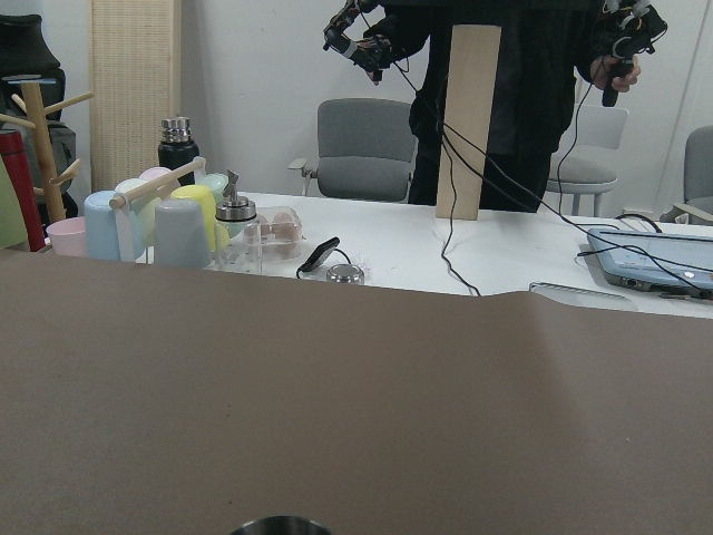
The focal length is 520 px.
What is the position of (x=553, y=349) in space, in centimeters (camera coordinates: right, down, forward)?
(18.3, 7.4, 48.3)

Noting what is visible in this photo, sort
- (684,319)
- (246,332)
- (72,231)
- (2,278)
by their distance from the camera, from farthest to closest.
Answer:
(72,231)
(2,278)
(684,319)
(246,332)

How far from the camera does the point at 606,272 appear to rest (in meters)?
0.86

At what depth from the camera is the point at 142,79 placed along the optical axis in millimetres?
2171

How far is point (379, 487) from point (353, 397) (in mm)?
91

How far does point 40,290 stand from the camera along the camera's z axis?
1.842ft

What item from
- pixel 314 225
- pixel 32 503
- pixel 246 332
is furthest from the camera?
pixel 314 225

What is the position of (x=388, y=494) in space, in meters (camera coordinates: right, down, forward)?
(0.020, 0.141, 0.325)

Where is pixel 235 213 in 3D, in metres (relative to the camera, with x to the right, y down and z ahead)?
(-0.152, -0.072, 0.650)

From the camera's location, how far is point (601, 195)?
1755 mm

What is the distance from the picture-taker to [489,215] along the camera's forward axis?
1.18 meters

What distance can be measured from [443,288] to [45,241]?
0.66m

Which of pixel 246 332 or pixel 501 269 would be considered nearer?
pixel 246 332

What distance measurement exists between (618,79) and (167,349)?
1.17 meters

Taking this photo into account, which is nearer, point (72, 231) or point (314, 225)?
point (72, 231)

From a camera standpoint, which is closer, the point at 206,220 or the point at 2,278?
the point at 2,278

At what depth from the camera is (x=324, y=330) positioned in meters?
0.51

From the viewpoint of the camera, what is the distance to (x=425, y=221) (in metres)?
1.14

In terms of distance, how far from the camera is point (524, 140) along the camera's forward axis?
4.595 ft

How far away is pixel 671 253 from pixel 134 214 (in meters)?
0.88

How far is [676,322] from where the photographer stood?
1.758ft

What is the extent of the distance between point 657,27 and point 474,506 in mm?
1048

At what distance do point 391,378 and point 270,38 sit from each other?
2.16 meters
